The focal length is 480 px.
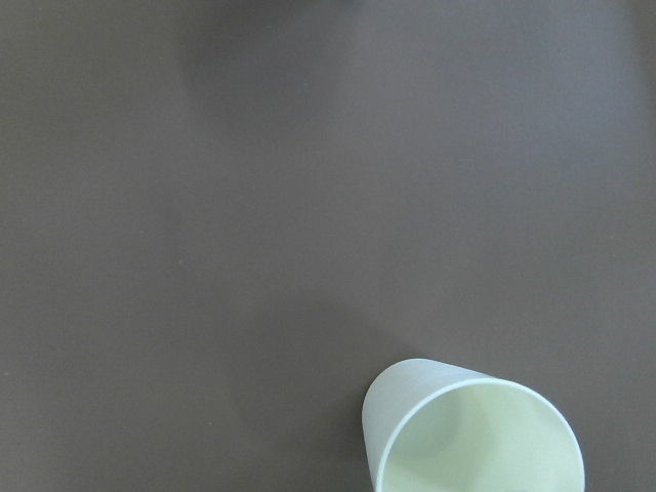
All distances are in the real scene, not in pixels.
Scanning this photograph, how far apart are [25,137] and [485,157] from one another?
0.23 metres

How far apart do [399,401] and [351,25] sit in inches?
7.41

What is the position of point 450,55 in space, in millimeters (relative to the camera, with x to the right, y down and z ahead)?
(65, -103, 256)

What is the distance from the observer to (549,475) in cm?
20.0

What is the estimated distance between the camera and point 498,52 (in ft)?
0.85

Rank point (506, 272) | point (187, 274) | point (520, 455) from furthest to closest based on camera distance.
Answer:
point (506, 272) → point (187, 274) → point (520, 455)

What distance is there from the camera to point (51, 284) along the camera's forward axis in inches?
9.04

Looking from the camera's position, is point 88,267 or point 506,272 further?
point 506,272

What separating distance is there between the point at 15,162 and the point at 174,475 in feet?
0.56

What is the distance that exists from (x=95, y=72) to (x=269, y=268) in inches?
5.05

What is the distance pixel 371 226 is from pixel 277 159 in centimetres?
5.9

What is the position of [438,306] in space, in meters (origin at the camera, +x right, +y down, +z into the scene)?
(0.058, 0.031, 0.252)

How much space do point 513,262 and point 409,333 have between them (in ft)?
0.23

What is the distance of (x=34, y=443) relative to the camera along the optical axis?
0.746ft

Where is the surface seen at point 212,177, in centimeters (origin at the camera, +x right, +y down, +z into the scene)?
(-5.8, -3.6, 23.9)

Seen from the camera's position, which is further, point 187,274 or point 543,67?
point 543,67

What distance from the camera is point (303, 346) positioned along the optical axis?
24.4 cm

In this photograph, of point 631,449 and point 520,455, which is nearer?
point 520,455

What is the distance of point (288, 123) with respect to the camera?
9.63 inches

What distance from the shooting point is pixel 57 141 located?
0.758 ft

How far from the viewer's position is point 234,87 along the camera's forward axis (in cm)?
24.2

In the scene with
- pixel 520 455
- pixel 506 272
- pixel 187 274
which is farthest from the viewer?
pixel 506 272

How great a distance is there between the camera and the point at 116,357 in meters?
0.23
